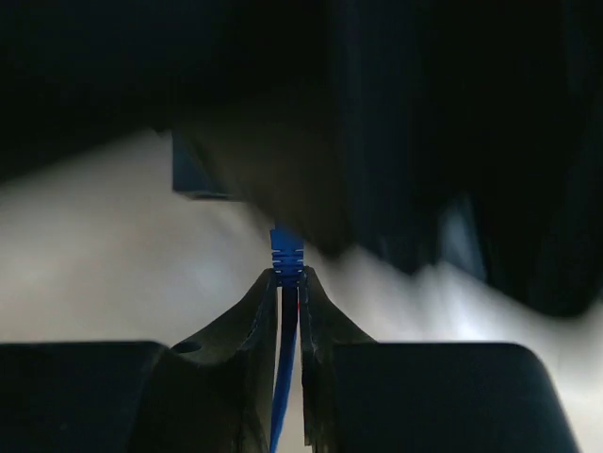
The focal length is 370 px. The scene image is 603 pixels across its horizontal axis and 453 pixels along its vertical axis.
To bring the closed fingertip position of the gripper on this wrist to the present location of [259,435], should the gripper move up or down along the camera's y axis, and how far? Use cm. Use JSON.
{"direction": "down", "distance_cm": 2.9}

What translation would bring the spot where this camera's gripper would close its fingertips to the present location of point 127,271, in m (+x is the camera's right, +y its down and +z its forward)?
(-0.076, 0.000, 0.022)

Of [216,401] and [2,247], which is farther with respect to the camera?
[2,247]

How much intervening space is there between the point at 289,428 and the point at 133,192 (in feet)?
0.437

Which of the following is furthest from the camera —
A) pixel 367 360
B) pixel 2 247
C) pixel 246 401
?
pixel 2 247

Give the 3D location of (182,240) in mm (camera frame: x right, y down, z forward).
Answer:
(-56, 5, 172)

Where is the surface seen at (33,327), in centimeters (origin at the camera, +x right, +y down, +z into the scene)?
(-12.4, 4.5, 16.9)

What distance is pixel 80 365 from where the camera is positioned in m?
0.034

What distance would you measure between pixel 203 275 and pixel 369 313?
0.081m

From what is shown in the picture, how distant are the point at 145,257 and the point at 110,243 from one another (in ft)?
0.056

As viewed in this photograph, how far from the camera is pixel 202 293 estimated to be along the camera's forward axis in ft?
0.569

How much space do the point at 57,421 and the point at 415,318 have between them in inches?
6.66

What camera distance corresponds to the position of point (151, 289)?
0.564ft

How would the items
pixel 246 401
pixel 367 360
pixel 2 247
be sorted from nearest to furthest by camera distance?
pixel 367 360
pixel 246 401
pixel 2 247

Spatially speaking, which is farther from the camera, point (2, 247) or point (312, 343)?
point (2, 247)

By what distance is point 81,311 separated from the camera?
0.170m

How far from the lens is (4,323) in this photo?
16.8cm

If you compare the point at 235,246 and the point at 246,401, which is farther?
the point at 235,246

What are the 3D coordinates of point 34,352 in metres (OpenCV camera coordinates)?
(-0.025, 0.012, 0.035)

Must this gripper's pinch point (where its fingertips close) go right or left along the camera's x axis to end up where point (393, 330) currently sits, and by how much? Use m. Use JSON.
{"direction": "right", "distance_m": 0.049}

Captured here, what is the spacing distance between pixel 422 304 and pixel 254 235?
0.286ft

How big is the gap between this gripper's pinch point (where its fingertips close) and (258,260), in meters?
0.030

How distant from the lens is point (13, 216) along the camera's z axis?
0.168 meters

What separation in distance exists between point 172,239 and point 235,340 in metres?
0.104

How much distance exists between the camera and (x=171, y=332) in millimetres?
173

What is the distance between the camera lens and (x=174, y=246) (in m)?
0.172

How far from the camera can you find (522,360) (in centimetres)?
3.4
